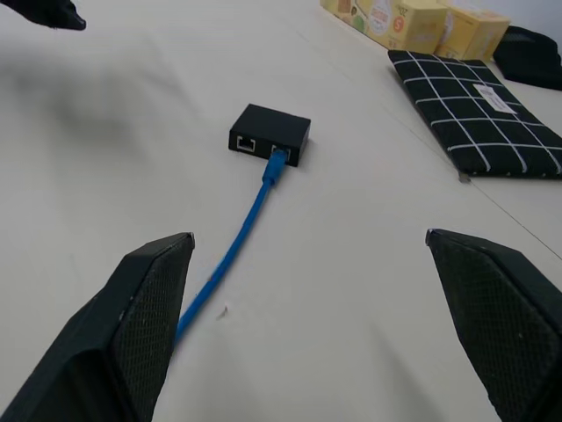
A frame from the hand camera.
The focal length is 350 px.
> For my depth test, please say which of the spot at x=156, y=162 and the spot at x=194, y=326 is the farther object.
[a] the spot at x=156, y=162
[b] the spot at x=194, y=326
[a]
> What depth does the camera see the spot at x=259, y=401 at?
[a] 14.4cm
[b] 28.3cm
[a]
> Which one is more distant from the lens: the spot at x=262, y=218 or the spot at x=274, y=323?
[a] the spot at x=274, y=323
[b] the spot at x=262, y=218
[b]
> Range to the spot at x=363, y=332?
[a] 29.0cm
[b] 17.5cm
[b]
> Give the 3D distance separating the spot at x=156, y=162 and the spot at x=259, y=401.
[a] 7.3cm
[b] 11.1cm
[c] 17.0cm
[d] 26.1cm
[c]
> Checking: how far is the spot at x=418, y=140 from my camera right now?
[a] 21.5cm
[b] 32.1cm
[b]
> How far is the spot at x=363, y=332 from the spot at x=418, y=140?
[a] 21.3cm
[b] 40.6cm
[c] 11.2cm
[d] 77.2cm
[a]
